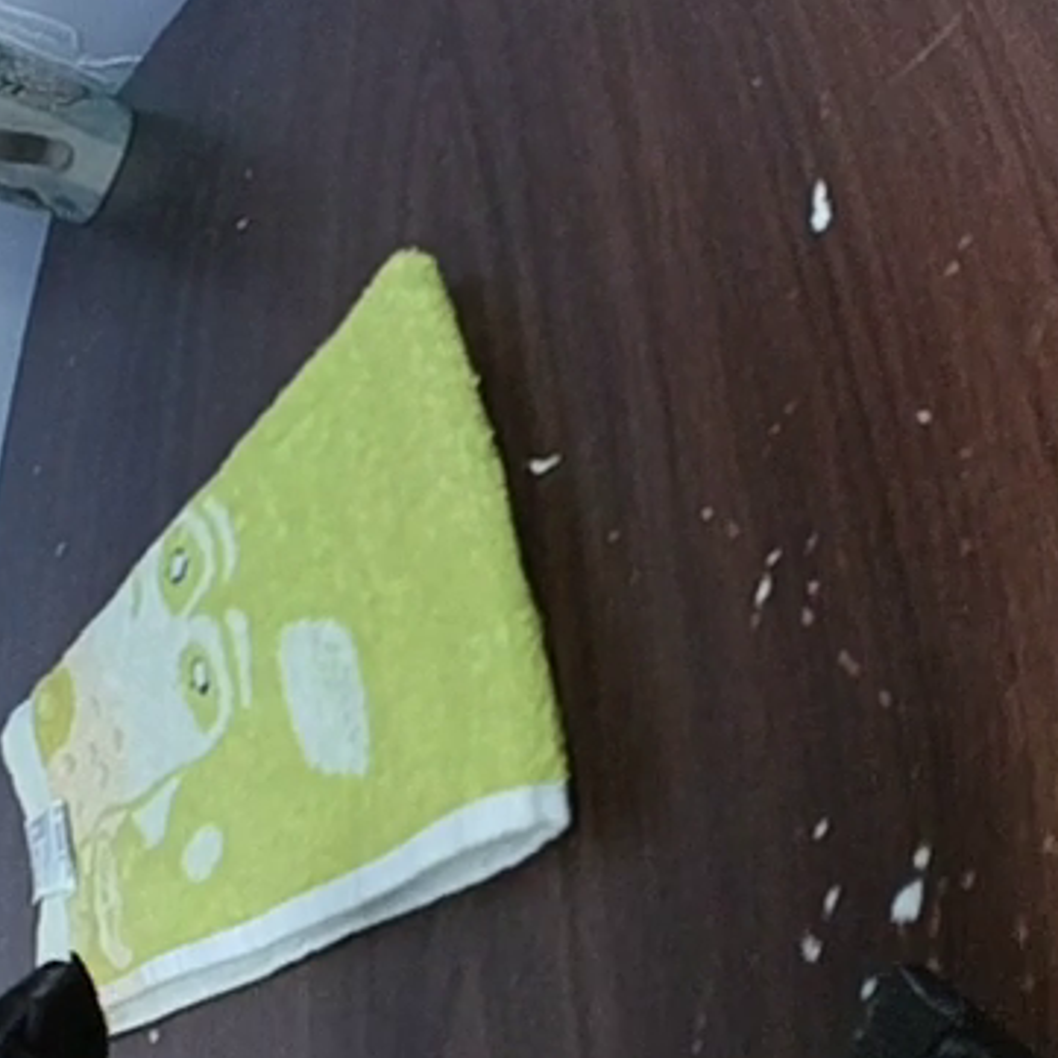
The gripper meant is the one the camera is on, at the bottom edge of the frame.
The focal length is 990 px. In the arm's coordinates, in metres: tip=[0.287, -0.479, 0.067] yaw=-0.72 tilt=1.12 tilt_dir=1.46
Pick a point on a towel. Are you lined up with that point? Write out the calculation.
Towel: pixel (291, 742)
Where the gripper would land if it went straight down: (758, 994)
Gap right in the image ≈ -0.103 m
Gap up in the image ≈ 0.049 m
Image right, in the arm's axes = (cos(yaw), sin(yaw)) = (cos(-0.72), sin(-0.72)) = (0.752, -0.659)
Image up, in the arm's axes = (-sin(yaw), cos(yaw)) = (0.659, 0.752)
Move = gap right × image right + gap up × image up = -0.103 × (0.752, -0.659) + 0.049 × (0.659, 0.752) = (-0.045, 0.105) m
Goal = tip + move = (0.287, -0.479) + (-0.045, 0.105) = (0.242, -0.374) m
Distance to move = √((-0.045)² + 0.105²) = 0.114 m
Lined up (within 0.02 m)? 0.114 ≥ 0.02, so no
